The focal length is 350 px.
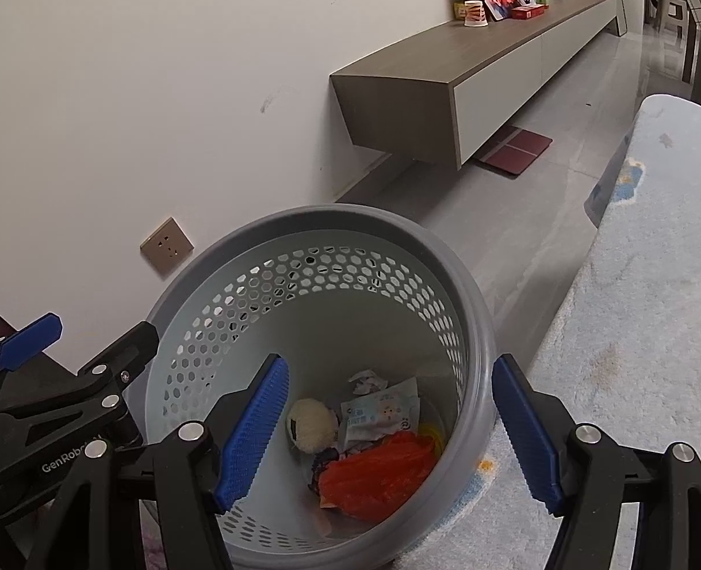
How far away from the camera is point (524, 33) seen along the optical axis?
696 mm

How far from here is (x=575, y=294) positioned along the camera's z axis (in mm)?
190

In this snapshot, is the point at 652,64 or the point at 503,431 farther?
the point at 652,64

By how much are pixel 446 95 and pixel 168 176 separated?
1.770 feet

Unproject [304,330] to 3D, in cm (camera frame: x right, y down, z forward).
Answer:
(-4.9, 4.8, 37.2)

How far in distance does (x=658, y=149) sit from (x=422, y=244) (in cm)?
29.3

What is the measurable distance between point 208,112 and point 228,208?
20.7 centimetres

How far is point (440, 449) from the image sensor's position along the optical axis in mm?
362

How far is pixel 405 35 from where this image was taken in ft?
2.643

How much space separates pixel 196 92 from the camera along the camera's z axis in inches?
21.51

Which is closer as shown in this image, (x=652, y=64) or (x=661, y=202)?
(x=661, y=202)

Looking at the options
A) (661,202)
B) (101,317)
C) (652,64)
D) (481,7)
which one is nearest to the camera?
(661,202)

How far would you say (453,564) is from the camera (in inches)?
4.88

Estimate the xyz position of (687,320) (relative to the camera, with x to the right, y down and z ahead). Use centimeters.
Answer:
(21.4, 2.5, 14.9)

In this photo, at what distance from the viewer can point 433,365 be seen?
0.313 metres

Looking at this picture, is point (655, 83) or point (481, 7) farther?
point (655, 83)

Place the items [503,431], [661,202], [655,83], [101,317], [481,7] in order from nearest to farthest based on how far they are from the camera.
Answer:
[503,431], [661,202], [101,317], [481,7], [655,83]

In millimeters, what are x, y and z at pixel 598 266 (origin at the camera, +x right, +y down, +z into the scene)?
(165, -12, 195)

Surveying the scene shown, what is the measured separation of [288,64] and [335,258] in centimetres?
57.1

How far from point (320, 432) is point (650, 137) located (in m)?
0.498

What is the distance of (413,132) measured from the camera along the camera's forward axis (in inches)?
27.34

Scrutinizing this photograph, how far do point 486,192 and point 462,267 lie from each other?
0.791 meters

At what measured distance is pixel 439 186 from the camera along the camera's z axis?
95.9 centimetres
